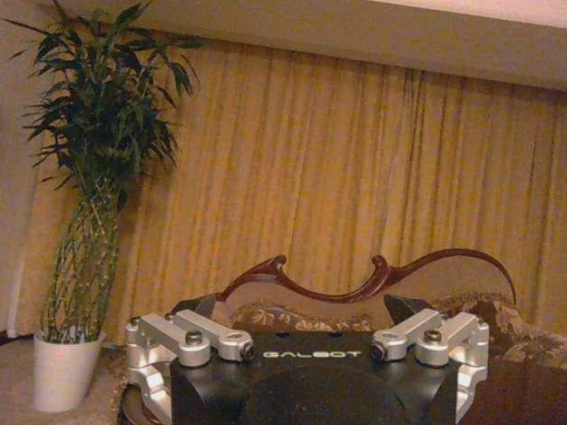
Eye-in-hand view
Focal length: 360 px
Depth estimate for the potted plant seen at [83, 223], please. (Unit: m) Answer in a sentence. I'd say 1.85 m.
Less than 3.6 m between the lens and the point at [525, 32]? yes
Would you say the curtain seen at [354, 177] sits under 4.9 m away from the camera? yes
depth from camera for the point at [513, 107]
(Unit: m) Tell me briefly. Around 2.65 m.
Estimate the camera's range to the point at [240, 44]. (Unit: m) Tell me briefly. Close to 2.62 m.
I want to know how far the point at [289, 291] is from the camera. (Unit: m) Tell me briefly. 2.00 m.
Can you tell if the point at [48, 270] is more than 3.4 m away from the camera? no
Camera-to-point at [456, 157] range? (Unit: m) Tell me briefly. Maybe 2.61 m.
